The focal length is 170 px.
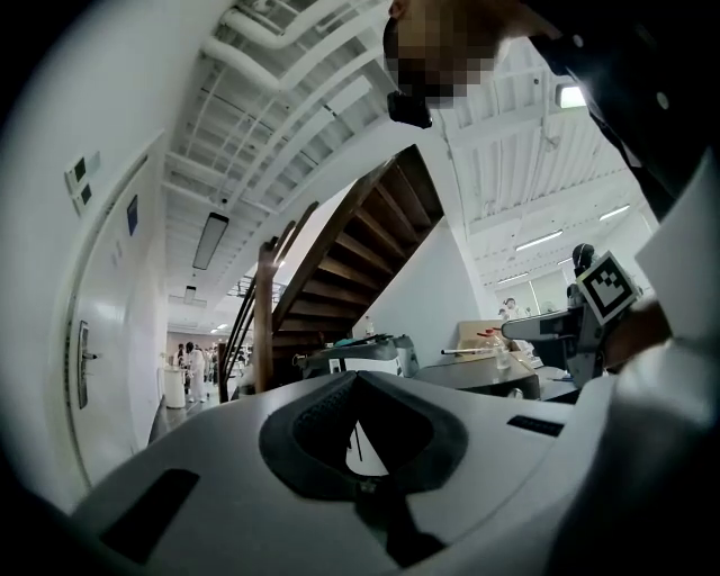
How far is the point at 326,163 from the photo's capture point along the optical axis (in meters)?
1.15

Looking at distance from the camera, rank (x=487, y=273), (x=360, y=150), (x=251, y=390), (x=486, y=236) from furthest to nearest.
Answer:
(x=487, y=273) > (x=486, y=236) > (x=251, y=390) > (x=360, y=150)

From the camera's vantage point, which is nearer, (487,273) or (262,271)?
(262,271)

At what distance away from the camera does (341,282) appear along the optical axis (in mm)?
1960

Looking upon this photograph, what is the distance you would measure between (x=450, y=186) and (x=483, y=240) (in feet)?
7.08

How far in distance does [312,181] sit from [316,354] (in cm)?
134.9

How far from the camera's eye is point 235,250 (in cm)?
217.1

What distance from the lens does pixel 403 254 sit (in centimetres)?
211.2

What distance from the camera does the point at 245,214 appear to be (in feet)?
5.40

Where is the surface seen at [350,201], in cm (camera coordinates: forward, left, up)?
(127.3, 4.5, 68.5)

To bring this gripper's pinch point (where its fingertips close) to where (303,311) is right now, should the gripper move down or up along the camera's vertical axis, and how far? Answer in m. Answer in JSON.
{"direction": "down", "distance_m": 0.195}

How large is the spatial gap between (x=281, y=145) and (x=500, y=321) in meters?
2.67

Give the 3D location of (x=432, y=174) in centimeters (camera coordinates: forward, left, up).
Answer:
(126.8, -67.8, 99.8)

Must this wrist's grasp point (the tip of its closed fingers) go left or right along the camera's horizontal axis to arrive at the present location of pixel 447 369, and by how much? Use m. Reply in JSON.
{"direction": "right", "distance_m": 0.532}

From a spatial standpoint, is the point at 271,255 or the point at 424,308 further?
the point at 424,308

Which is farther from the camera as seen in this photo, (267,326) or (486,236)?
(486,236)

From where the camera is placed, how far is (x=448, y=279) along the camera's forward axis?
1942 mm

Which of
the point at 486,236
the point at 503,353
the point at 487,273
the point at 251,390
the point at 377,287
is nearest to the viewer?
the point at 503,353

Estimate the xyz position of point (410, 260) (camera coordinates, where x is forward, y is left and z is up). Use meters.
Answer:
(2.206, -0.726, 0.361)

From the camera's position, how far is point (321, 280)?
171.5 centimetres

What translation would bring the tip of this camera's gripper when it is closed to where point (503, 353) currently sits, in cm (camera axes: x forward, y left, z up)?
(48.8, -66.2, -25.1)

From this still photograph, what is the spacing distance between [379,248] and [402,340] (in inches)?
40.64

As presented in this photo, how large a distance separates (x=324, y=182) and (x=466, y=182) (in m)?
1.63

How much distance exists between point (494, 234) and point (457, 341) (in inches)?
94.35

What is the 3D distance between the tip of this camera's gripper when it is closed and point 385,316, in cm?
223.2

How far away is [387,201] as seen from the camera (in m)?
1.41

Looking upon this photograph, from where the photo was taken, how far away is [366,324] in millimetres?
1366
